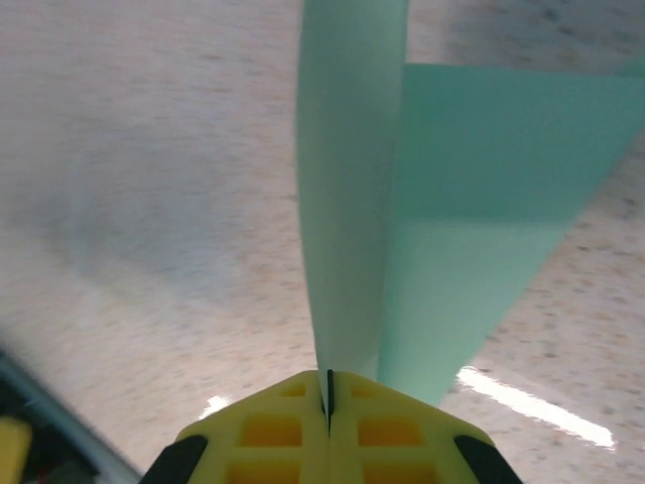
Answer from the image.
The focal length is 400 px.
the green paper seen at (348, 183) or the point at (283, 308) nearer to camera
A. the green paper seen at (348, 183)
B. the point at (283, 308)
A
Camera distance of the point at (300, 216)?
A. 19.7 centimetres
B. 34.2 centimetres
A
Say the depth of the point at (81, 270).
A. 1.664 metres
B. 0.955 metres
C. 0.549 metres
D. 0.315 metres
D
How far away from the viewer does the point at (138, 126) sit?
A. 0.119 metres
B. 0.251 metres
B
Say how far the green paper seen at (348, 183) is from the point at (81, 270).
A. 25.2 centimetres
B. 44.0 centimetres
A
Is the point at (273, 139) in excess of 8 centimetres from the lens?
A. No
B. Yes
B
